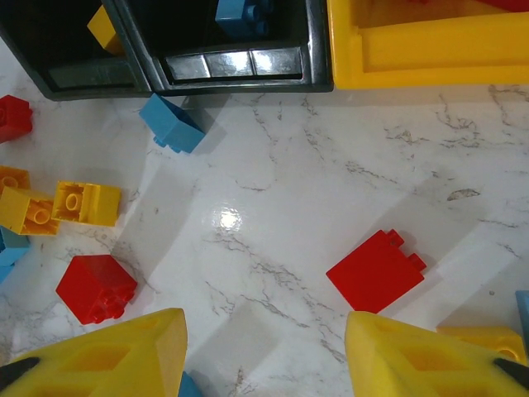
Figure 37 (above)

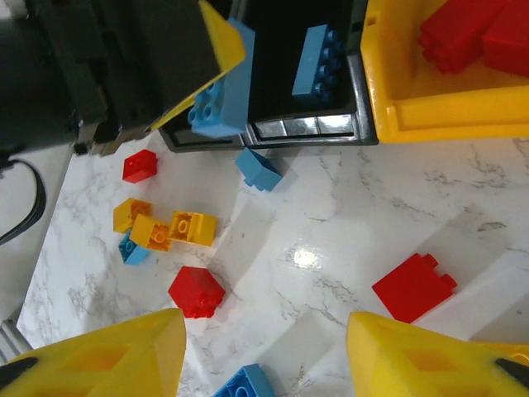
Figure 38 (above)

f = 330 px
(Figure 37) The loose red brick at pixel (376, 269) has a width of four centimetres.
